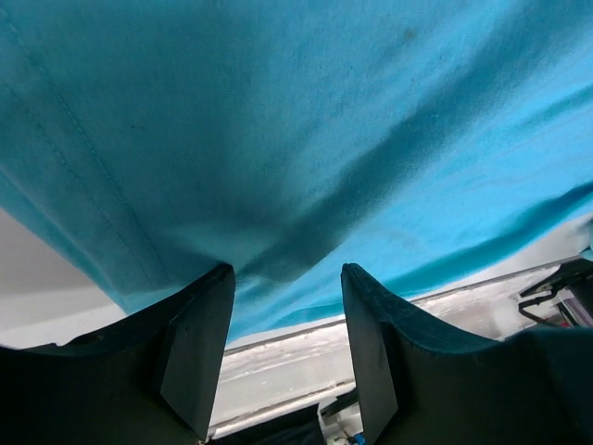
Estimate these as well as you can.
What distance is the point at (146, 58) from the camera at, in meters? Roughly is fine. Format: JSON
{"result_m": 0.07}
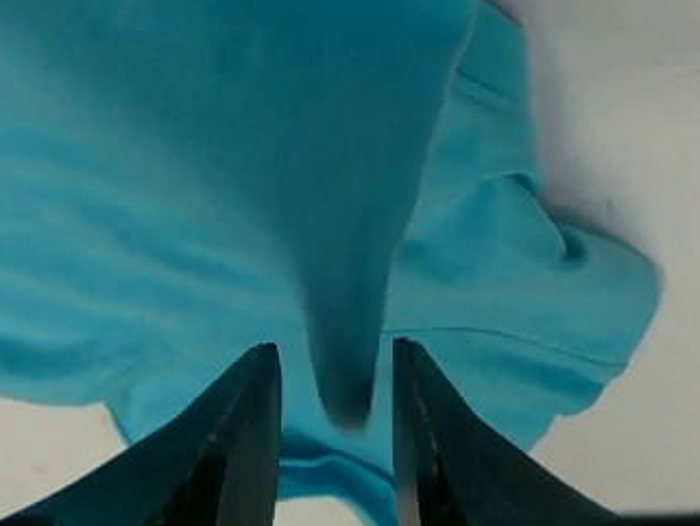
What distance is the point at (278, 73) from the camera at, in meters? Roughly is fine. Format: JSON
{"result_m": 0.19}
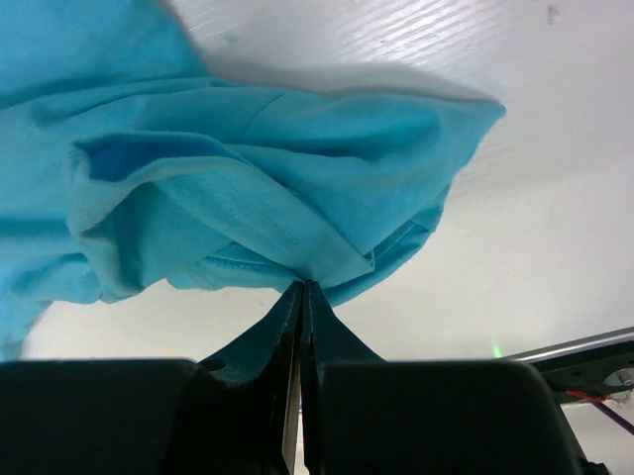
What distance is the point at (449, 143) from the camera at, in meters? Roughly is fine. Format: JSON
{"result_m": 0.16}
